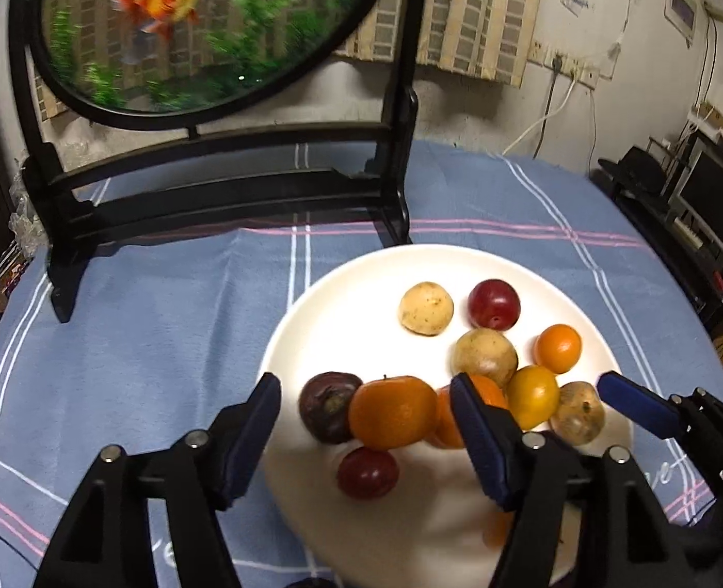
what's the real distance the dark purple fruit seen at (324, 406) to the black stand seen at (220, 194)
No need to be exact. -> Estimated: 20 centimetres.
What's the range from the camera to the white plate seen at (311, 297)? No need to be exact. -> I'd say 21 centimetres.
What distance separates the red plum seen at (366, 473) from the camera? No need to be exact. -> Close to 14 centimetres.
Please compare the black stand seen at (220, 194) and the large orange seen at (390, 416) and say which is nearer to the camera. -> Looks like the large orange.
I need to know: is the dark purple fruit seen at (324, 406) nearer the camera than the surface at (510, 291) is? Write 1 for yes and 0 for no. -> 1
I'd like the distance from the camera to the surface at (447, 56). No need to be exact. -> Depth: 57 centimetres.
what depth is the surface at (545, 472) at
No need to be exact. -> Roughly 6 centimetres.
From where this photo was taken, how far away is the surface at (562, 327)? No need to be exact. -> Roughly 20 centimetres from the viewpoint.
